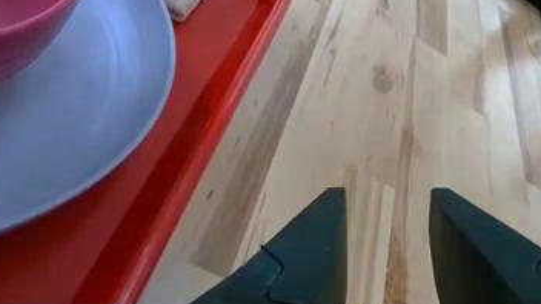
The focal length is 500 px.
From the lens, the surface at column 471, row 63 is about 0.507 m away.
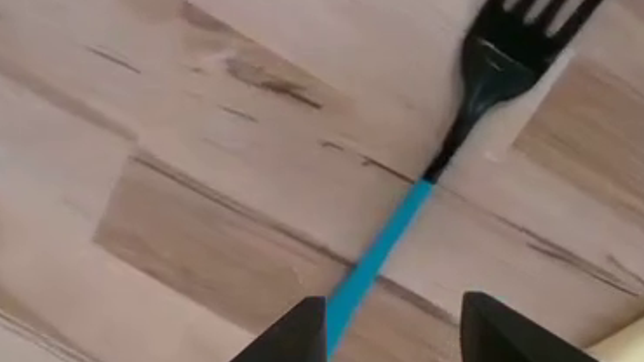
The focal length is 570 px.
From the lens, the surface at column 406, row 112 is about 0.167 m away.
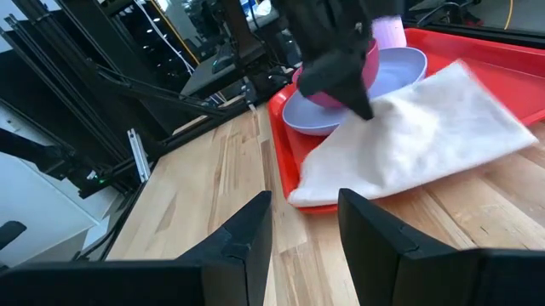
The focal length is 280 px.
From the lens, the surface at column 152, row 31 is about 3.348 m away.
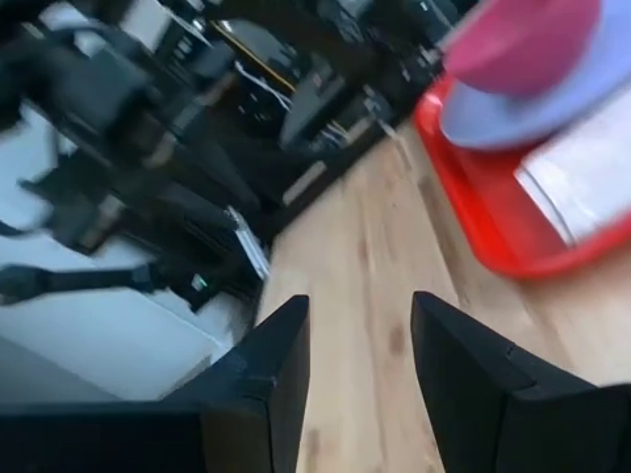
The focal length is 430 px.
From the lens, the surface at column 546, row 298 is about 0.279 m away.
